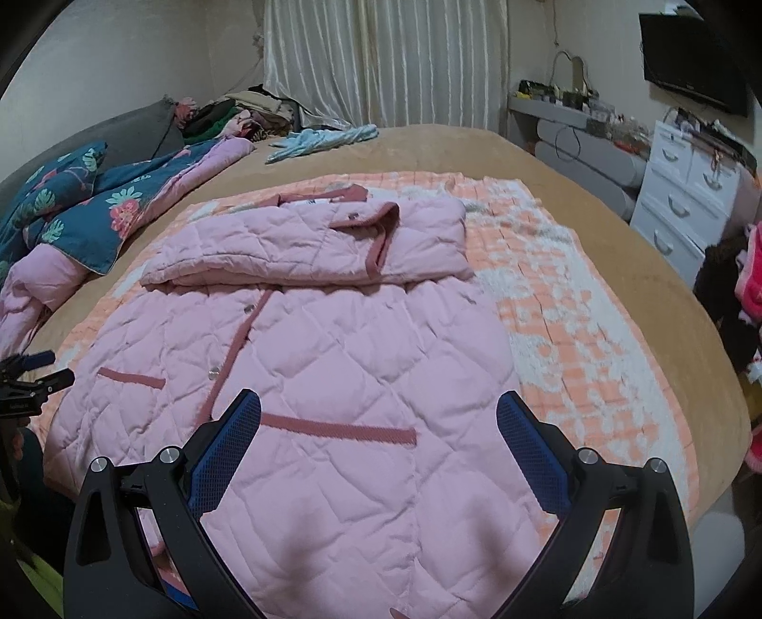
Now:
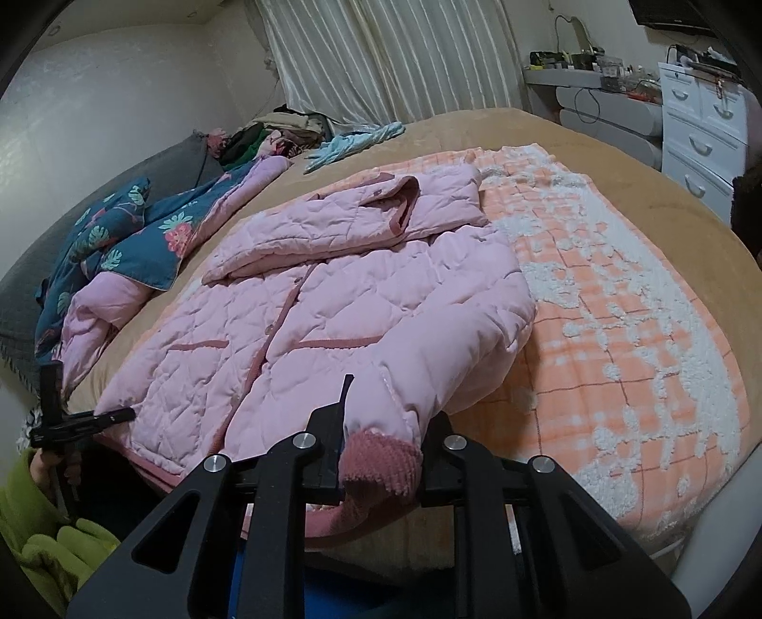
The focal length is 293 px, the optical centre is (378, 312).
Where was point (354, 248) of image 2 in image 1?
[317, 281]
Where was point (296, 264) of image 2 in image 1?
[247, 285]
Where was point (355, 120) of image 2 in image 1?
[327, 113]
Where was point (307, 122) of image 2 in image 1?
[279, 107]
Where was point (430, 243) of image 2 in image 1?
[407, 290]
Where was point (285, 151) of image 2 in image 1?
[249, 134]
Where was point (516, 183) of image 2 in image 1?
[499, 226]
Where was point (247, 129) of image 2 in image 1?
[217, 104]
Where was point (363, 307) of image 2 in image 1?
[330, 372]
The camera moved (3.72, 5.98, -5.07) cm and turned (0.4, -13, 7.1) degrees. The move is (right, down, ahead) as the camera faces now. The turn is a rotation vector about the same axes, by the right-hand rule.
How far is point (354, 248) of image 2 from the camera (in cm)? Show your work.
Same point in image 1: (317, 281)
Lens distortion: small
Without the rotation = (317, 281) rotated by (-0.4, 13, -7.1) degrees = (381, 287)
Parallax in y = 287 − 248 = 39 px
Pixels from centre = 287 − 312 = -25 px
Depth = (focal length × move down − pixels from centre × move ahead) ÷ parallax = (293 × 5.98 − (-25) × (-5.07)) ÷ 39 = (1752.14 − 126.75) ÷ 39 = 1625.39 ÷ 39 = 41.7 cm
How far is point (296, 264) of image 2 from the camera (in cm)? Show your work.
Same point in image 1: (247, 285)
Lens distortion: too large to triangulate
Estimated depth ≈ 45.4 cm
